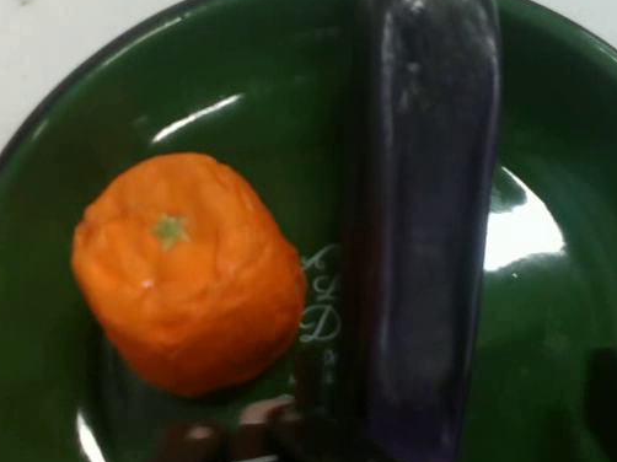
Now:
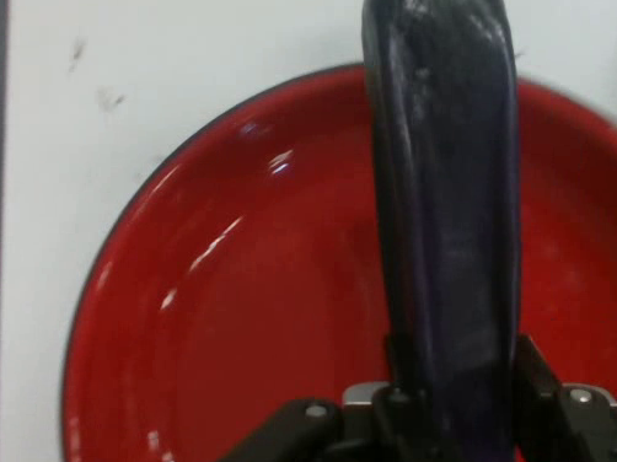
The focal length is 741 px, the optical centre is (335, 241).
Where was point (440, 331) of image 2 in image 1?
moved
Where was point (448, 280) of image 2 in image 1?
moved
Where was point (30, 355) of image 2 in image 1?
out of view
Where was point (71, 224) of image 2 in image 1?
out of view
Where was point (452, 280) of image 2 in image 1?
moved
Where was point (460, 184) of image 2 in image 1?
moved
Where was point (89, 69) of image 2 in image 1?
out of view
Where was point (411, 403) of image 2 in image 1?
on the gripper
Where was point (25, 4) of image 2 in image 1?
out of view
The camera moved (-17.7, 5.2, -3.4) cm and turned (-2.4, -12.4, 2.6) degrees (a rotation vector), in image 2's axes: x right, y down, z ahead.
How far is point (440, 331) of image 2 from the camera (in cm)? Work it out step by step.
Match in image 1: it moved, so can't triangulate
Estimated depth ≈ 16.3 cm
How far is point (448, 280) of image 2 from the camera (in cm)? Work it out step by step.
Match in image 1: it moved, so can't triangulate
Estimated depth ≈ 16.2 cm
